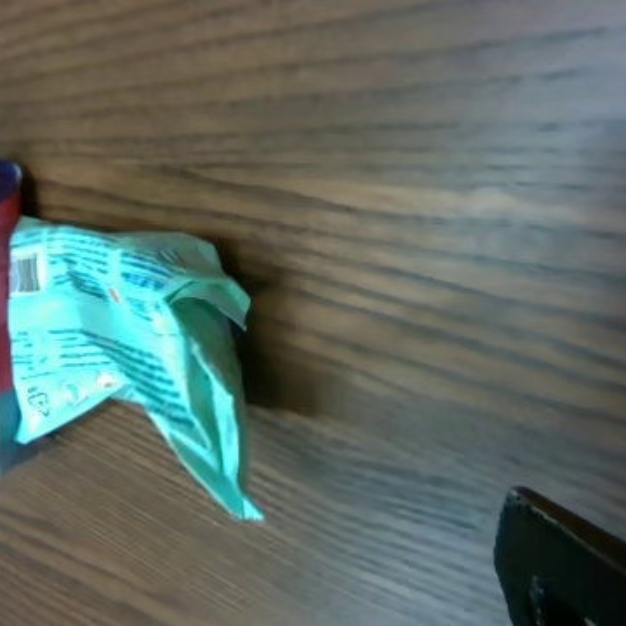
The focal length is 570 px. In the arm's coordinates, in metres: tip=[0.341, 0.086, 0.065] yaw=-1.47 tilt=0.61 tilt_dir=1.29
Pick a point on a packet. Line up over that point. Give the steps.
Packet: pixel (127, 303)
Going straight down, the gripper lands at: (381, 392)
Offset right in the picture ≈ -0.060 m
Offset up in the picture ≈ 0.023 m
Picture right, in the arm's axes = (cos(yaw), sin(yaw)) = (cos(-1.47), sin(-1.47)) = (0.101, -0.995)
Picture up, in the arm's axes = (-sin(yaw), cos(yaw)) = (0.995, 0.101)
Move = offset right × picture right + offset up × picture up = -0.060 × (0.101, -0.995) + 0.023 × (0.995, 0.101) = (0.017, 0.062) m
Goal = tip + move = (0.341, 0.086) + (0.017, 0.062) = (0.358, 0.148) m
Distance to move = √(0.017² + 0.062²) = 0.064 m
Lined up before the move (within 0.02 m)? 0.064 ≥ 0.02, so no
